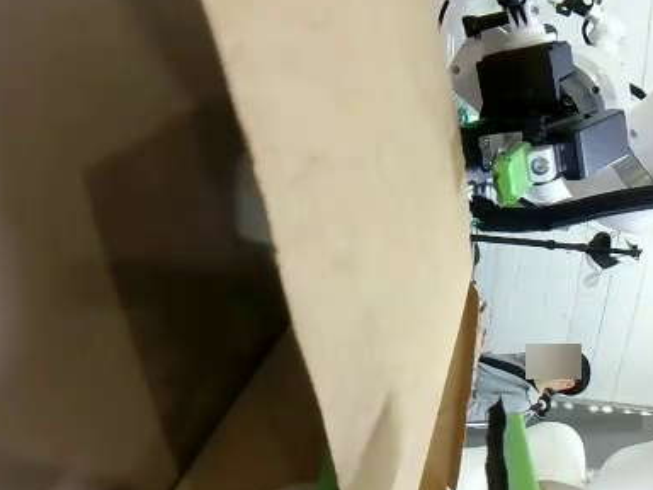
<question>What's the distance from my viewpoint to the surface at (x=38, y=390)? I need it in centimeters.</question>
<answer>14.5 centimeters.</answer>
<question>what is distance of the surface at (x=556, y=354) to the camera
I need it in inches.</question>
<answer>108.1 inches.</answer>
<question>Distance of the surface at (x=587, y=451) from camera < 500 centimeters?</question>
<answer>Yes.</answer>
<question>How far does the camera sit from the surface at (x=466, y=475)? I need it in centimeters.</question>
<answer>77.7 centimeters.</answer>
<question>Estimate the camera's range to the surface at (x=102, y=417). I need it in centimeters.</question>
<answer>17.2 centimeters.</answer>
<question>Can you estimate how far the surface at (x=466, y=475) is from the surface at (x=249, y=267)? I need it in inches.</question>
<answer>24.9 inches.</answer>
